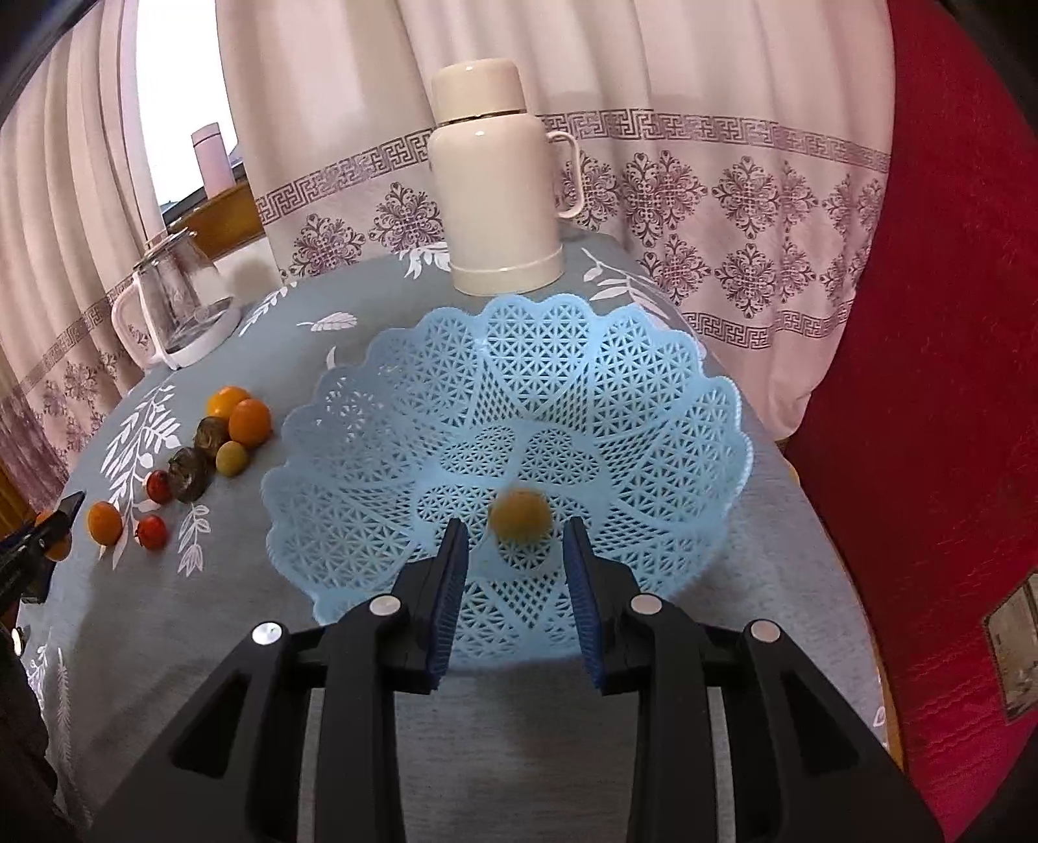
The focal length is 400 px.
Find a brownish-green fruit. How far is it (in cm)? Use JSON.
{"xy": [519, 516], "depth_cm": 16.5}
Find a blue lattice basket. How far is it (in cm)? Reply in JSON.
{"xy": [584, 364], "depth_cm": 23.5}
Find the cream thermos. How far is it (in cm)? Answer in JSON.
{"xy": [500, 182], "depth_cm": 31.7}
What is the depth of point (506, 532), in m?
0.167
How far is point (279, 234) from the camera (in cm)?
51.4
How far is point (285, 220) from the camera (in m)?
0.505
